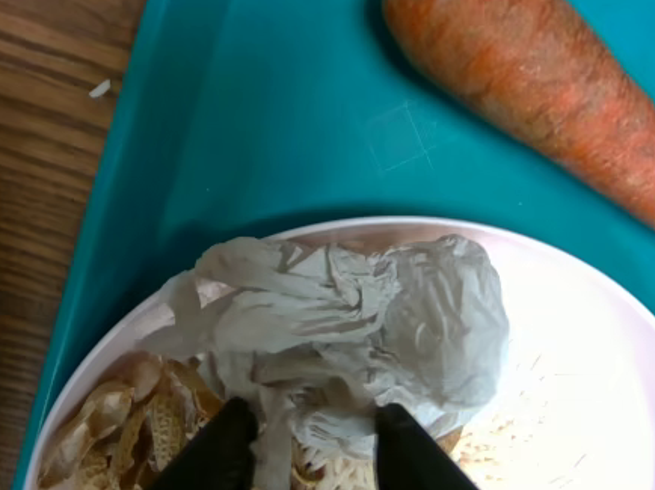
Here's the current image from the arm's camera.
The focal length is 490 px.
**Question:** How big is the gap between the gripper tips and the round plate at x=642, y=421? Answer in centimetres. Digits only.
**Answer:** 10.4

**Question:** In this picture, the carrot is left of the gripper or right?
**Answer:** right

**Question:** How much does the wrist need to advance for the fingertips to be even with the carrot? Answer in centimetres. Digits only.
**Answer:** 3.4

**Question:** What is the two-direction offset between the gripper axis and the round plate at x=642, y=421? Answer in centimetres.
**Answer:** right: 9.3, down: 3.2

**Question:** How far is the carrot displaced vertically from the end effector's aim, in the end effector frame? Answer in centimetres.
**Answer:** up: 6.8

